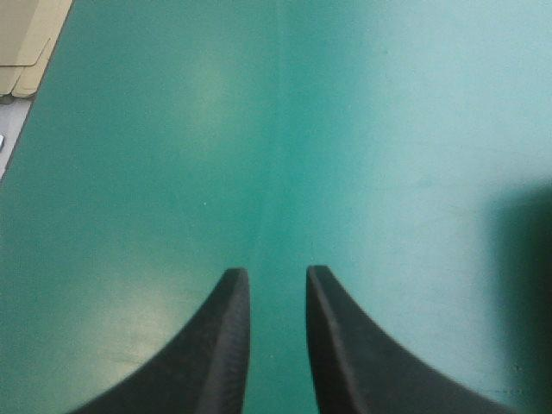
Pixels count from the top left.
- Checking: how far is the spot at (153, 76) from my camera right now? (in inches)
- 13.0 in
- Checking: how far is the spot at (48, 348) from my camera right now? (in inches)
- 10.7 in
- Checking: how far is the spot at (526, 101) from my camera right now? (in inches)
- 11.4 in
